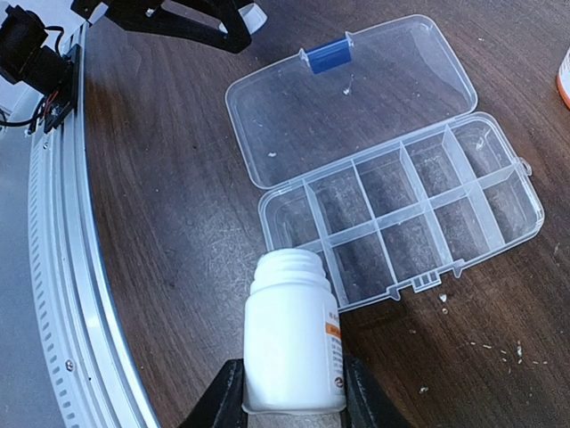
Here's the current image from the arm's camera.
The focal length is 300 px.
Q: Seen from the camera, which is farther off, the surface at x=537, y=242 or the surface at x=161, y=381?
A: The surface at x=161, y=381.
Q: What distance separates the surface at x=367, y=94 from the camera?
A: 0.165 m.
Q: In the actual world, the surface at x=161, y=381 is how far from the surface at x=214, y=187?
A: 0.128 m.
